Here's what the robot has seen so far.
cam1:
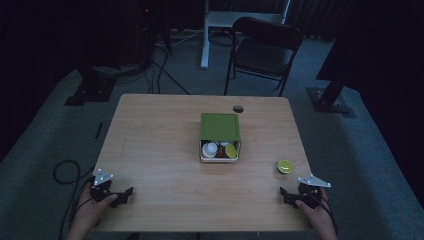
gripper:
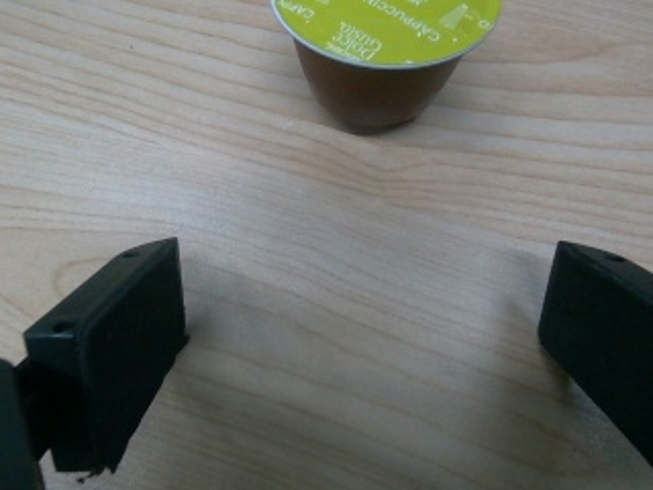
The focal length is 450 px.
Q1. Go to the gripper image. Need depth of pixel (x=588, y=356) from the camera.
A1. Around 7.9cm.

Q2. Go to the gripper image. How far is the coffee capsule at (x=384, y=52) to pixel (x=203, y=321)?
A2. Roughly 7.1cm.

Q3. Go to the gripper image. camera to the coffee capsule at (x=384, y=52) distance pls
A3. Looks like 9.2cm.

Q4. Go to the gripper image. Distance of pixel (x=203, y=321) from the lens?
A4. 10.1cm from the camera.

